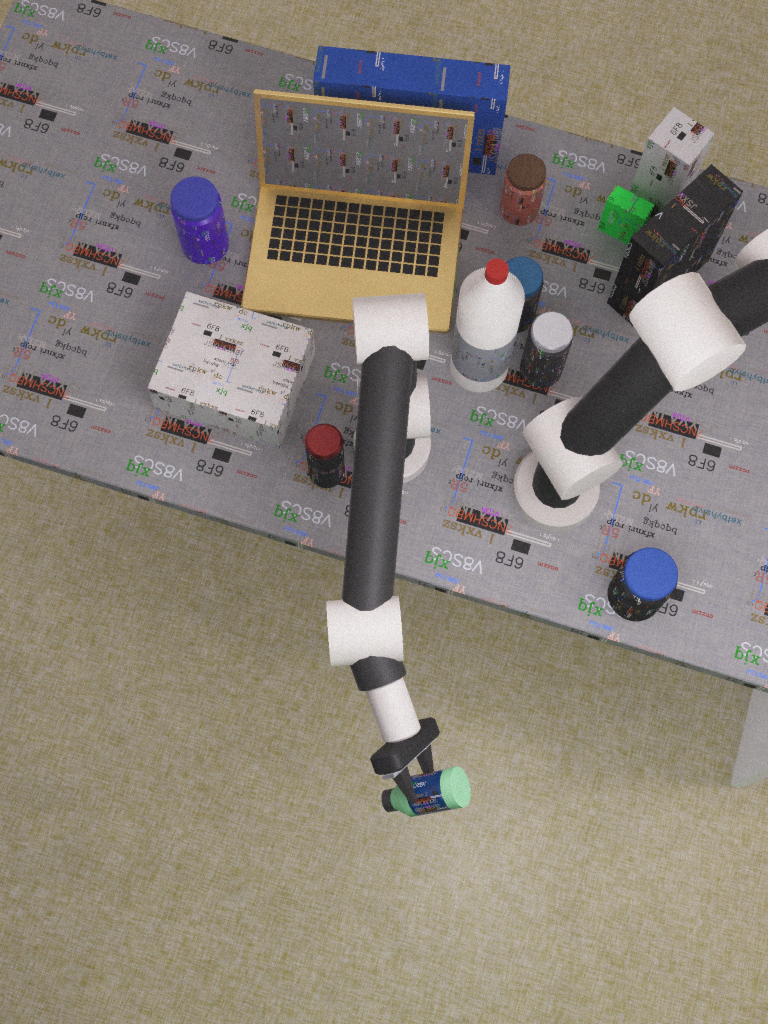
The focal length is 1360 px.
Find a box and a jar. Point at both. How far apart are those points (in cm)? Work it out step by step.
Box: pixel (671, 159), depth ~ 195.9 cm
Jar: pixel (199, 220), depth ~ 197.1 cm
Gap in the image plane ~ 68.7 cm
Depth gap = 197.1 - 195.9 = 1.2 cm
Distance = sqrt(gap in the image plane**2 + depth gap**2) = sqrt(68.7**2 + 1.2**2) = 68.7 cm
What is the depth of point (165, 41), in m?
2.218
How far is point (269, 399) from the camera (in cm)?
194.4
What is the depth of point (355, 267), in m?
2.085
